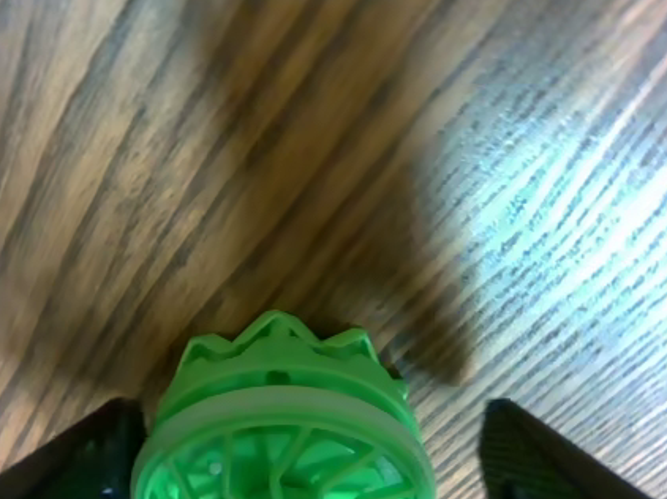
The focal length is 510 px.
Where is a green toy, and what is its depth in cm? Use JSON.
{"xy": [285, 446], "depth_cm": 7.8}
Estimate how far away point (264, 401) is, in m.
0.08
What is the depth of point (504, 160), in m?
0.08
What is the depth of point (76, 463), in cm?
7.0
